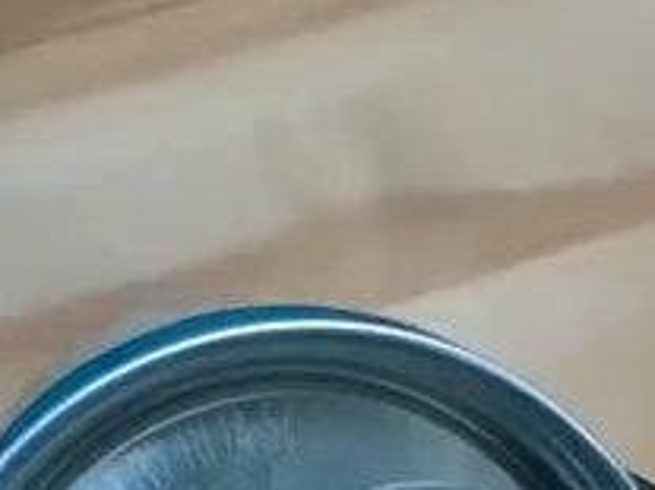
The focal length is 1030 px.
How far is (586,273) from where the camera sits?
228 millimetres

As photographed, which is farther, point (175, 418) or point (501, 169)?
point (501, 169)

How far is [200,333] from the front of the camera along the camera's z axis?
68 millimetres

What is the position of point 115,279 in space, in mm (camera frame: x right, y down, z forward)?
(-42, 7, 198)

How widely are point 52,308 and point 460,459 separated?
0.139m

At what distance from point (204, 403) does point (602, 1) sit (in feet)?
0.604

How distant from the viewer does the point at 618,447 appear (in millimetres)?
229

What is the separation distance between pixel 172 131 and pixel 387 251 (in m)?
0.050

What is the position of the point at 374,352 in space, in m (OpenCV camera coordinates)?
(0.003, 0.007, 0.070)

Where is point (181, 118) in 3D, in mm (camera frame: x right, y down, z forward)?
(-29, -25, 202)

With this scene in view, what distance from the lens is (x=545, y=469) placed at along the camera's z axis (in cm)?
7.1

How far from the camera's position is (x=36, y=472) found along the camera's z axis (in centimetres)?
6.4

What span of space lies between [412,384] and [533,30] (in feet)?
0.548

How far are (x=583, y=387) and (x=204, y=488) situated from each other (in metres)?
0.173

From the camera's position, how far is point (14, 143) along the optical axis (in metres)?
0.192

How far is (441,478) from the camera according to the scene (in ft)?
0.227

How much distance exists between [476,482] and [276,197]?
142 mm

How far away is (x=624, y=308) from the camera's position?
23.0 centimetres

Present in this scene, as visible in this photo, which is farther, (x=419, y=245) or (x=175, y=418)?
(x=419, y=245)

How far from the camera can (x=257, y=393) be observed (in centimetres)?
6.8
